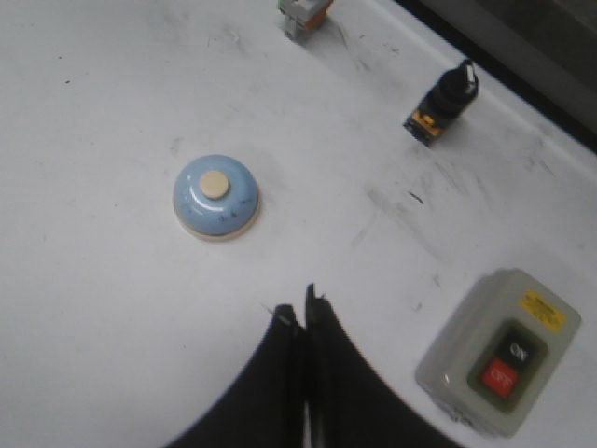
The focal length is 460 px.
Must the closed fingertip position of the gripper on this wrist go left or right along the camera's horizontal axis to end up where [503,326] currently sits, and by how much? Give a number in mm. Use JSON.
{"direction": "right", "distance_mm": 126}

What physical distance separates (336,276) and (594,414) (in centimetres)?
20.9

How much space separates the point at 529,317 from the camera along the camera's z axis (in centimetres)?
29.1

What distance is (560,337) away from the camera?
0.951 ft

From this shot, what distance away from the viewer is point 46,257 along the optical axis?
12.57 inches

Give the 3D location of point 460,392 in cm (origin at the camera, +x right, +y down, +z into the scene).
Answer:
(9.8, 10.7, 27.7)

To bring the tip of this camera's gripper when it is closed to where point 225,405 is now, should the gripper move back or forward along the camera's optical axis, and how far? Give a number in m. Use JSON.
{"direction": "back", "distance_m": 0.045}

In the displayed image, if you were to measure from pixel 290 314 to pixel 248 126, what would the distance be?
0.270 m

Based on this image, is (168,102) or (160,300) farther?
(168,102)

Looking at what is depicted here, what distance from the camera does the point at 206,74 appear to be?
36.9 cm

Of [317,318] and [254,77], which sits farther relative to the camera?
[254,77]

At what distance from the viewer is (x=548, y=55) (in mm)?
341

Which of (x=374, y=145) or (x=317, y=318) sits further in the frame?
(x=374, y=145)

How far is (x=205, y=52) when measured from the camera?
373 millimetres

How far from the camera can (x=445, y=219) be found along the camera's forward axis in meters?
0.358

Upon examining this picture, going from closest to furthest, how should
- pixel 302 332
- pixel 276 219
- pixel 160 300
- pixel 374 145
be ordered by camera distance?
1. pixel 302 332
2. pixel 160 300
3. pixel 276 219
4. pixel 374 145

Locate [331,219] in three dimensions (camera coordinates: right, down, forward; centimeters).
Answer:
(2.7, 0.5, 34.9)

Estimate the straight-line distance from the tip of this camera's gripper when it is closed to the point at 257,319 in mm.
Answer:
215

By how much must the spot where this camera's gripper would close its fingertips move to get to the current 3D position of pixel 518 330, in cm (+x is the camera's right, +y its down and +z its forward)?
(13.5, 4.1, 17.0)

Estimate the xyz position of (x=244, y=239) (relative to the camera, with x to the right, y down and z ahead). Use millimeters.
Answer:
(-38, 19, 338)

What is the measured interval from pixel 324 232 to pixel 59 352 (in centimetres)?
19.7

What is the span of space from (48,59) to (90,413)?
261mm

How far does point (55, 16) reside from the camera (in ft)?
1.202

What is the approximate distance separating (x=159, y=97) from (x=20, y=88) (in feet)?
0.331

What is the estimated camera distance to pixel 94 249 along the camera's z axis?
32.4 cm

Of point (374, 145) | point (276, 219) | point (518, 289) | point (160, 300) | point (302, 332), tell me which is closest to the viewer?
point (302, 332)

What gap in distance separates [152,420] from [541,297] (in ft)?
0.861
